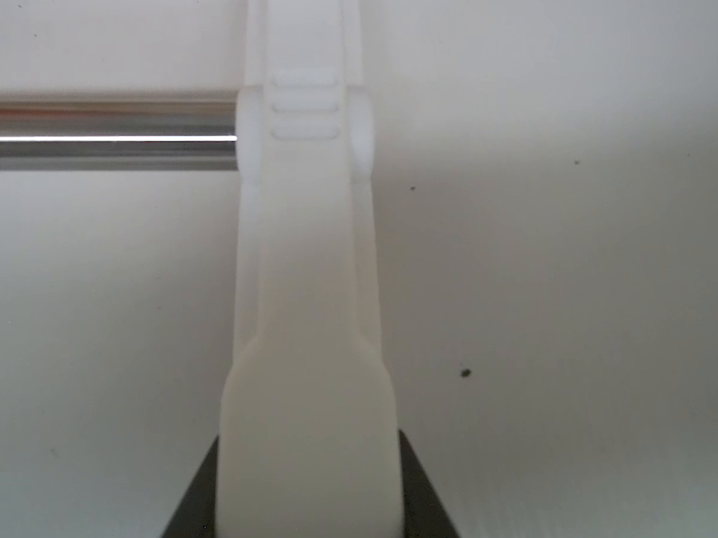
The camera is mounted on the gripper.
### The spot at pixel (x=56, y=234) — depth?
About 12.7 centimetres.

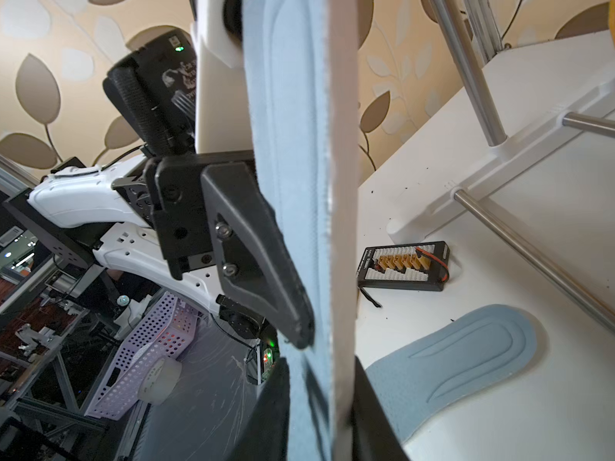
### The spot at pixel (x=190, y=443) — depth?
About 51.1 centimetres.

